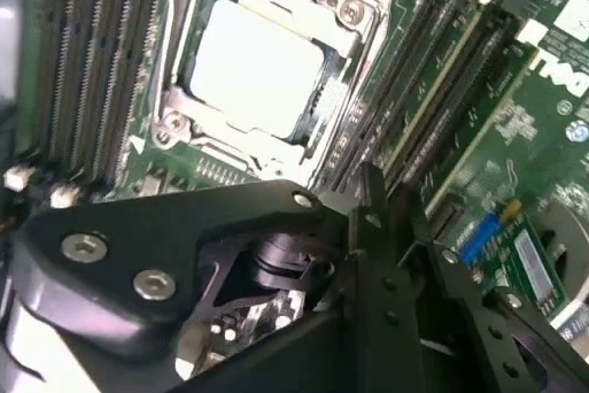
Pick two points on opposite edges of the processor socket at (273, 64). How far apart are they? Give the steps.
True size ≈ 7.7 cm
Endpoints: (163, 46), (363, 80)
Apparent size = √((363 − 163)² + (80 − 46)²) = 203 px
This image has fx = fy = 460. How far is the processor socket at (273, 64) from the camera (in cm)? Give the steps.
Distance from the camera = focal length × true size / apparent size = 460 × 7.7 / 203 = 17.4 cm
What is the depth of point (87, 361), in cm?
6.4
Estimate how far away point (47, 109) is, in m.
0.191
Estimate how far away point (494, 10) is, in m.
0.149
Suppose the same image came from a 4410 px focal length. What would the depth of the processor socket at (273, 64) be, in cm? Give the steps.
Distance from the camera = focal length × true size / apparent size = 4410 × 7.7 / 203 = 167.3 cm
